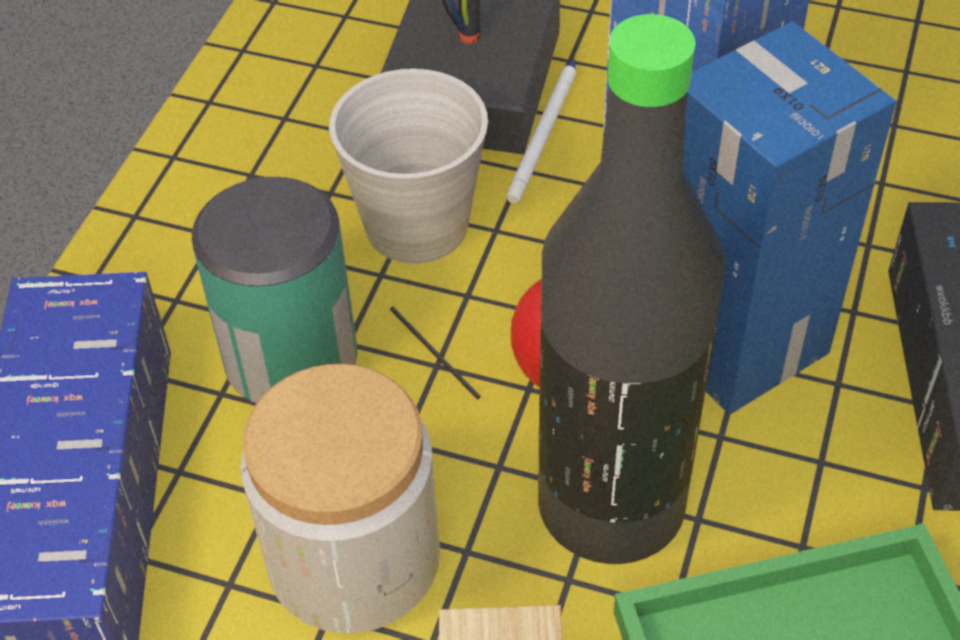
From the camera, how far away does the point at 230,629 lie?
0.707m

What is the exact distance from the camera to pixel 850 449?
0.765 meters

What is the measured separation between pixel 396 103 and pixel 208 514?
262mm

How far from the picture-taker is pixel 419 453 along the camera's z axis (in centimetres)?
64.0

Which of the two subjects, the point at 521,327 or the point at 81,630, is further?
the point at 521,327

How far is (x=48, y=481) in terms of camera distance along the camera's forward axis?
680 millimetres

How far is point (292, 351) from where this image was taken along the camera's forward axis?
748 mm

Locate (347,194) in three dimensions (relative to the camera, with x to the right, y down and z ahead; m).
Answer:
(-0.081, -0.077, 0.891)

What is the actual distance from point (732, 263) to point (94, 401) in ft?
1.036

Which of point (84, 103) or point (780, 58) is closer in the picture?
point (780, 58)

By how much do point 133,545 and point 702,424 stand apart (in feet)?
0.982

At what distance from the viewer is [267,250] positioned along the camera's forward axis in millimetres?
715

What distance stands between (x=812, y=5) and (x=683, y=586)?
0.471 meters

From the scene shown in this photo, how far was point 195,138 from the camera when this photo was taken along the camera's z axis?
0.925 metres

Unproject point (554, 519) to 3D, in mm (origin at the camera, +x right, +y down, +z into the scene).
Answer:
(37, 99, 721)

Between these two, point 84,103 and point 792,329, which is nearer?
point 792,329

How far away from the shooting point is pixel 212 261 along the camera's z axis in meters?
0.712

